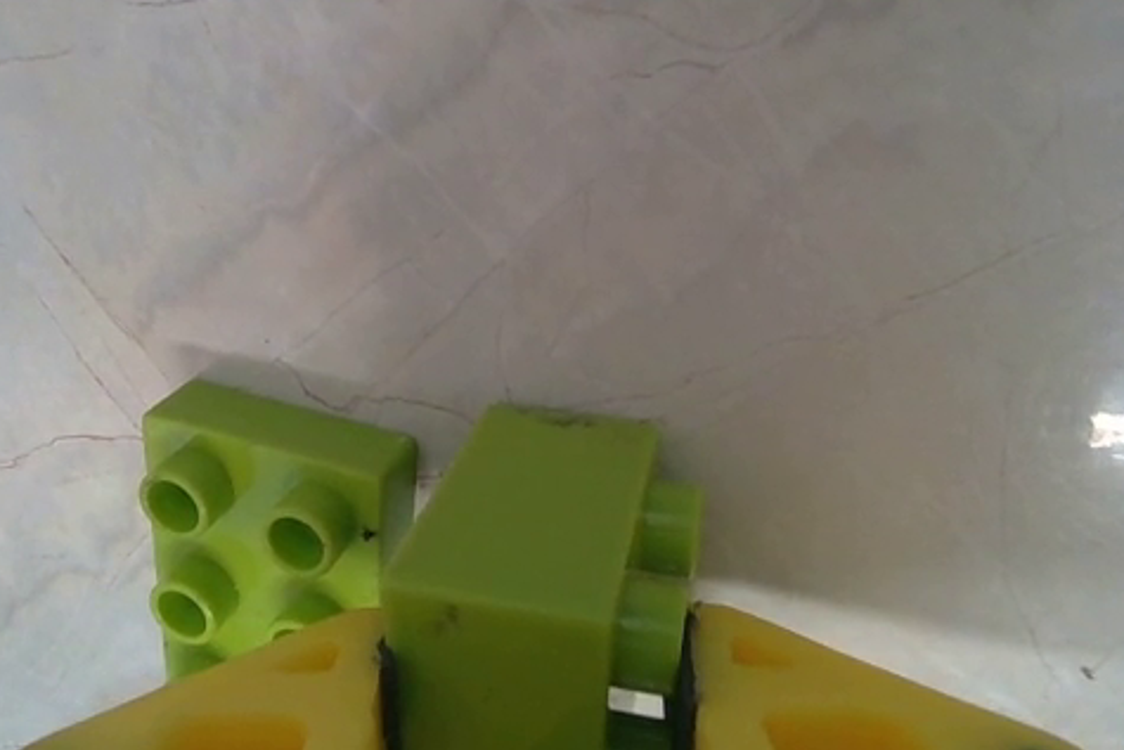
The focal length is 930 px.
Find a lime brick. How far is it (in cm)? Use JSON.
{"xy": [519, 649], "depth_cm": 7.7}
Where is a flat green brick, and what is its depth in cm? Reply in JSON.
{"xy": [259, 531], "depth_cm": 11.1}
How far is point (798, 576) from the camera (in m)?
0.102
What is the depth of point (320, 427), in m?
0.111
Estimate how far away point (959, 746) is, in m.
0.064
